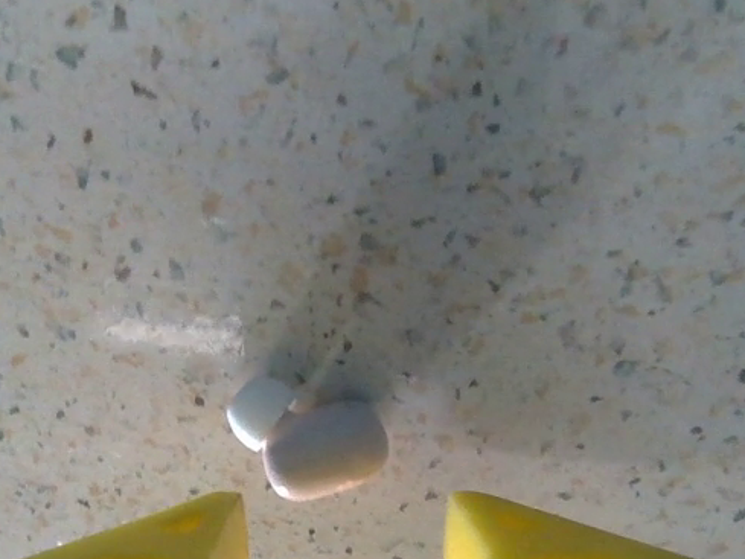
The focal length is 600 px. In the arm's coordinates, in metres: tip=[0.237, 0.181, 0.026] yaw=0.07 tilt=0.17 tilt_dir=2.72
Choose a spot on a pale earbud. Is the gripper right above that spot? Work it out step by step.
Pale earbud: pixel (322, 450)
Going straight down, the gripper lands at: (350, 493)
Gap right in the image ≈ -0.004 m
Gap up in the image ≈ 0.008 m
Image right, in the arm's axes = (cos(yaw), sin(yaw)) = (cos(0.07), sin(0.07)) = (0.998, 0.070)
Image up, in the arm's axes = (-sin(yaw), cos(yaw)) = (-0.070, 0.998)
Move = gap right × image right + gap up × image up = -0.004 × (0.998, 0.070) + 0.008 × (-0.070, 0.998) = (-0.005, 0.008) m
New position = tip + move = (0.237, 0.181) + (-0.005, 0.008) = (0.232, 0.189) m
Length of the move = √((-0.005)² + 0.008²) = 0.009 m
Lined up (within 0.02 m)? 0.009 < 0.02, so yes
